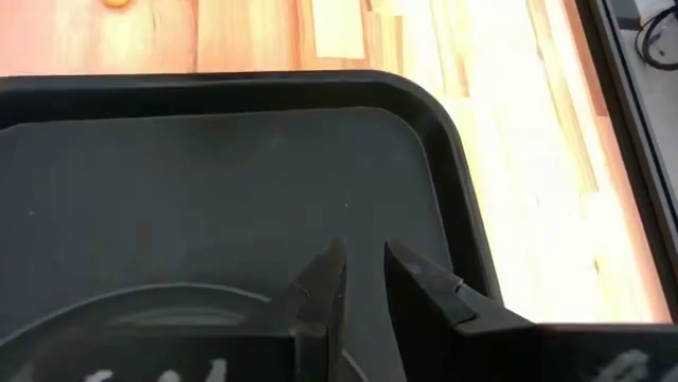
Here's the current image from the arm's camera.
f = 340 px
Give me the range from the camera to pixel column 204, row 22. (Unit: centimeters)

About 26.7 centimeters.

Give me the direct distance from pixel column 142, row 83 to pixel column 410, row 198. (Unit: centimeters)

About 20.4 centimeters.

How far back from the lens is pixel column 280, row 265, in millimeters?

About 232 millimeters.

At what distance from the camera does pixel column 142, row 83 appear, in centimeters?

About 22.4 centimeters.

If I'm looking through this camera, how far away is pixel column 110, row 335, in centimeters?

About 3.6 centimeters.

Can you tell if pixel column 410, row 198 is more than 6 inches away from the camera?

Yes.

